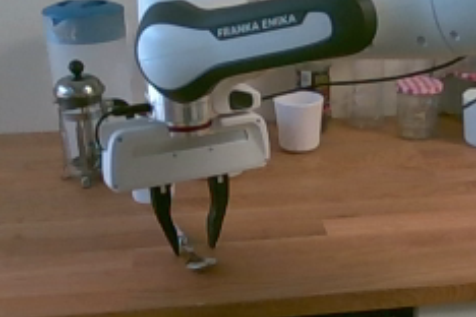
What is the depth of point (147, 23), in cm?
77.0
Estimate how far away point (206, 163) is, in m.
0.968
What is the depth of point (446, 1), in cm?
66.2
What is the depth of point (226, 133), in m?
0.970
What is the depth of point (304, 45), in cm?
71.0
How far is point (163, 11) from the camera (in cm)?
76.6
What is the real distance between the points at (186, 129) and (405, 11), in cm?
34.1
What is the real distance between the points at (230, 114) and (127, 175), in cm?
13.9
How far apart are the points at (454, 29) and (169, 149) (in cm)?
40.2
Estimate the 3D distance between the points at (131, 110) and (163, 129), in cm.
4.1
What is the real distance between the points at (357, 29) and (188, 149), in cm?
33.2
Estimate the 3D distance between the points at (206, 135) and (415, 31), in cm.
34.8
